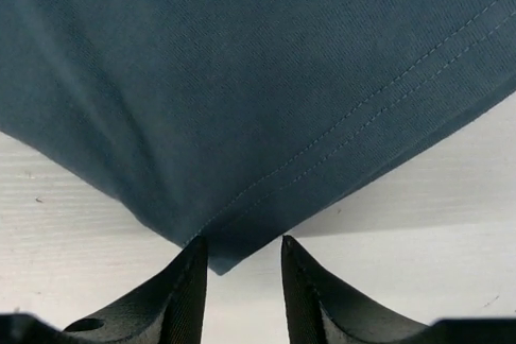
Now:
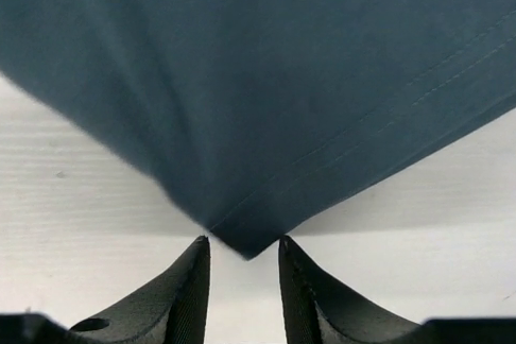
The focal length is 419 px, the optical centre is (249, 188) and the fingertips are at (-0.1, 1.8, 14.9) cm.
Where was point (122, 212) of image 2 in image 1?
[101, 233]
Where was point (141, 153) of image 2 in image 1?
[108, 180]
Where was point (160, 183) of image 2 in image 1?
[129, 207]
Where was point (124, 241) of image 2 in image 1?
[106, 259]
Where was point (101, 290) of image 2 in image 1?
[88, 305]
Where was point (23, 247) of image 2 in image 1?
[11, 268]
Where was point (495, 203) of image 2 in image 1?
[479, 204]
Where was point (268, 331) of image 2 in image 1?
[253, 341]
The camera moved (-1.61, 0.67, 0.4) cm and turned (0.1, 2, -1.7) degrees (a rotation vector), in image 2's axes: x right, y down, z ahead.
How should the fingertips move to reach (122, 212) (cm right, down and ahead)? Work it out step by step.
Match in image 1: (101, 233)
Lens distortion: small
Without the rotation = (101, 233) rotated by (-0.1, -2, 1.7) degrees = (83, 230)
Disparity in x = 83 − 122 = -39 px
Pixels from centre = 83 − 249 = -166 px
Depth = (focal length × move right − pixels from centre × move ahead) / disparity = (419 × (-1.61) − (-166) × 0.4) / (-39) = (-674.59 − (-66.4)) / (-39) = -608.19 / (-39) = 15.6 cm
Right of the camera = (x − centre x) × depth / focal length = (122 − 249) × 15.6 / 419 = -4.7 cm
Down from the camera = (y − centre y) × depth / focal length = (212 − 188) × 15.6 / 419 = 0.9 cm
From the fingertips = (right, down, depth) − fingertips = (-4.7, 0.9, 15.6) − (-0.1, 1.8, 14.9) = (-4.6, -0.9, 0.7) cm
Would the fingertips close on that exact spot? maybe
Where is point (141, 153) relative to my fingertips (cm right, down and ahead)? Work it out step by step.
Match in image 1: (108, 180)
Lens distortion: small
Without the rotation = (108, 180) rotated by (-0.1, -2, 1.7) degrees = (92, 176)
Disparity in x = 92 − 141 = -49 px
Pixels from centre = 92 − 249 = -157 px
Depth = (focal length × move right − pixels from centre × move ahead) / disparity = (419 × (-1.61) − (-157) × 0.4) / (-49) = (-674.59 − (-62.8)) / (-49) = -611.79 / (-49) = 12.5 cm
Right of the camera = (x − centre x) × depth / focal length = (141 − 249) × 12.5 / 419 = -3.2 cm
Down from the camera = (y − centre y) × depth / focal length = (153 − 188) × 12.5 / 419 = -1.0 cm
From the fingertips = (right, down, depth) − fingertips = (-3.2, -1.0, 12.5) − (-0.1, 1.8, 14.9) = (-3.1, -2.8, -2.4) cm
Would the fingertips close on that exact spot? no
